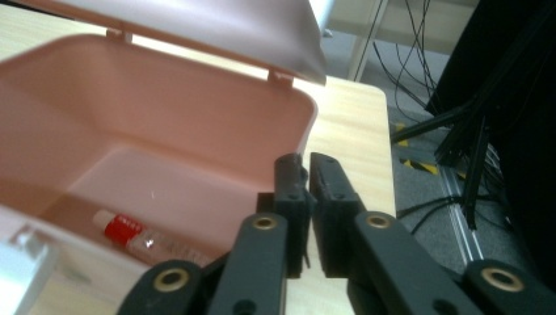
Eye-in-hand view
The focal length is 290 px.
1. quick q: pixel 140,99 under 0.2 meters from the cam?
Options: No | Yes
No
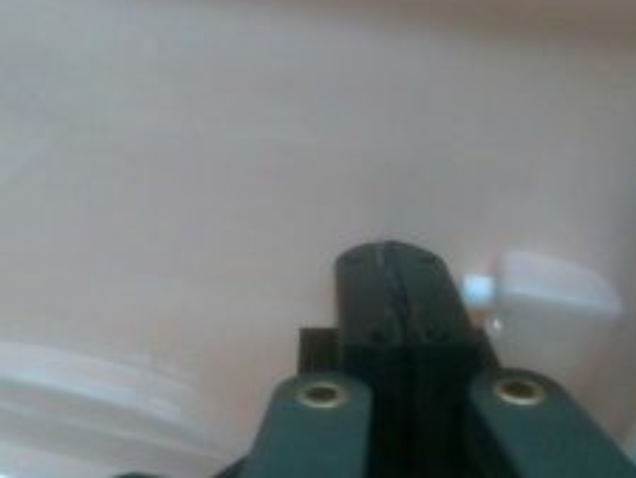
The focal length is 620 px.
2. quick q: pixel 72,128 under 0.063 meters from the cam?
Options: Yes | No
No
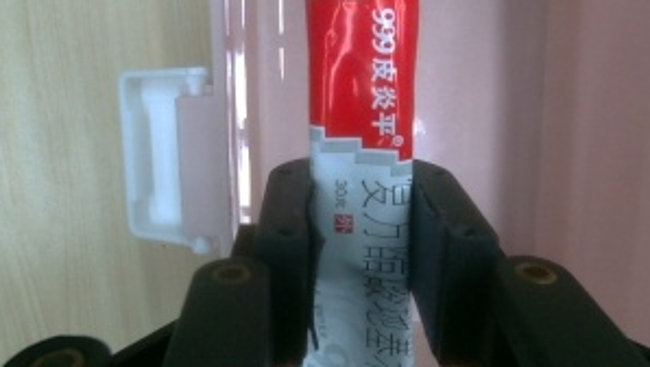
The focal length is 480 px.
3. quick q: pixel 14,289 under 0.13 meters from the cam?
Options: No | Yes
No
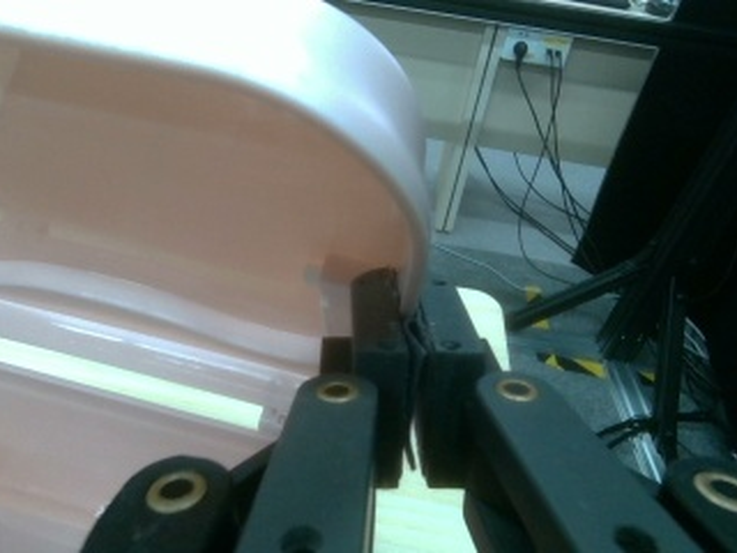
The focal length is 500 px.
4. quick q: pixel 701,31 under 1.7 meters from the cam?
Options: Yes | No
Yes
